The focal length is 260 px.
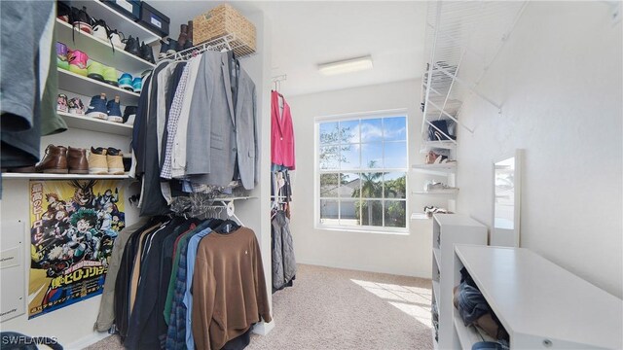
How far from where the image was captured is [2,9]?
1.56 feet

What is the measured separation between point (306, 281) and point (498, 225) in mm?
2210

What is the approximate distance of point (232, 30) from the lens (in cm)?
178

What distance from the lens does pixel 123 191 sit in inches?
77.8

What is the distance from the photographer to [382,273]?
330cm

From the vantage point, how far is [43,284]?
1.54 meters

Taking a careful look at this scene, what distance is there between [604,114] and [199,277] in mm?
1808

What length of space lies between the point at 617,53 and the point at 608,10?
0.15 metres

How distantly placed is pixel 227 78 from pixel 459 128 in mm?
2118

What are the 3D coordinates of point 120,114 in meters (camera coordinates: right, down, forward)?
(-1.33, -0.42, 1.77)

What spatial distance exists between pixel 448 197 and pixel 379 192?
3.09ft

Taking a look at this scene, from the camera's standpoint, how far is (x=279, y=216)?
8.76ft

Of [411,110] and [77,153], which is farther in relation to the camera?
[411,110]

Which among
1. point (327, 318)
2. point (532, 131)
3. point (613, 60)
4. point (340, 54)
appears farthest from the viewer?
point (340, 54)

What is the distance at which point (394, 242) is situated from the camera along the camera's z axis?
330cm

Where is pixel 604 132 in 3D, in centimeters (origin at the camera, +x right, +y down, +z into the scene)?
(81, -12, 70)

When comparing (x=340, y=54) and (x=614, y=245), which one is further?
(x=340, y=54)

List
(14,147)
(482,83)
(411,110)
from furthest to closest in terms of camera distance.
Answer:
(411,110)
(482,83)
(14,147)

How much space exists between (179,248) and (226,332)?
0.58 meters

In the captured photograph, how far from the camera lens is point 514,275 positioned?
0.74 m

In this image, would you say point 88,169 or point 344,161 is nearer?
point 88,169

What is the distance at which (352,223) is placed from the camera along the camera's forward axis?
144 inches

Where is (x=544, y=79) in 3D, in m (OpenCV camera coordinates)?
(0.91, -0.38, 1.00)
